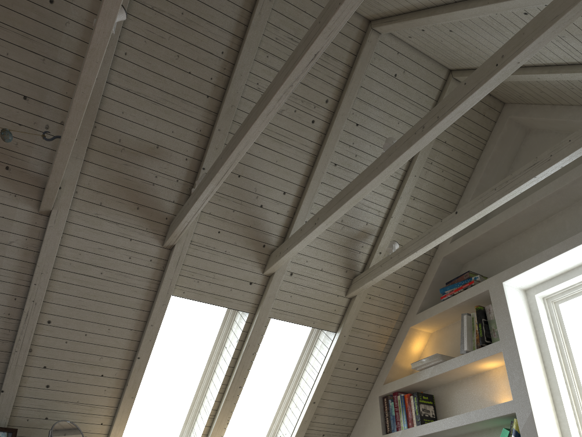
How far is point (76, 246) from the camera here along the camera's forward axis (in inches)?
99.4

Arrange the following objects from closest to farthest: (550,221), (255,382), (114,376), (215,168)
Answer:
(215,168) < (114,376) < (550,221) < (255,382)

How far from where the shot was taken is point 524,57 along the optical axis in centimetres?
177

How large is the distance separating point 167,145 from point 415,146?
47.5 inches

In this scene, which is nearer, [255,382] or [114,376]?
[114,376]

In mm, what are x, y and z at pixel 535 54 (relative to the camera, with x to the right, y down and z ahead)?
(1106, -729, 2419)

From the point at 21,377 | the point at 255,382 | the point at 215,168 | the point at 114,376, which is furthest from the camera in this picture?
the point at 255,382

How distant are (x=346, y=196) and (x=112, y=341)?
1.47m

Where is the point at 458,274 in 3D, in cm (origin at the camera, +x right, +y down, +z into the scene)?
(113, 38, 343)

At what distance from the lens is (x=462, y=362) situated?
9.59 ft

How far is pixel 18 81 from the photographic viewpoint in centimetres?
228

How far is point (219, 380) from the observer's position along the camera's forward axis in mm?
3079

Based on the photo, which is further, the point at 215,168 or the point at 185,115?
the point at 185,115

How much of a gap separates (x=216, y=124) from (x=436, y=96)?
1.33 m

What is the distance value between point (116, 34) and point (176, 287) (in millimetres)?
1248

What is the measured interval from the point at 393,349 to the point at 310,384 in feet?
2.08

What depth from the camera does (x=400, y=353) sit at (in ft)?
11.2

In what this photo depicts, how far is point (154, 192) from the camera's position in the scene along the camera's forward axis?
8.56ft

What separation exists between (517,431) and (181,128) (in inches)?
90.1

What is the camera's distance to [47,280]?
247 centimetres

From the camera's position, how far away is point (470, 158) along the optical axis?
10.9 ft

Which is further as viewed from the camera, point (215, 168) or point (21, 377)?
point (21, 377)

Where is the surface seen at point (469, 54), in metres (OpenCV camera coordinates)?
(0.91, -0.83, 2.73)
